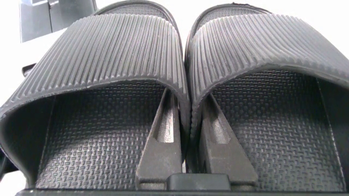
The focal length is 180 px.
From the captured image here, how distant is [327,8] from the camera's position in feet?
1.05

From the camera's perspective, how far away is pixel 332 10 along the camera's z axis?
31.5 cm

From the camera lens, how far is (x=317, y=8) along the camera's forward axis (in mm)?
325
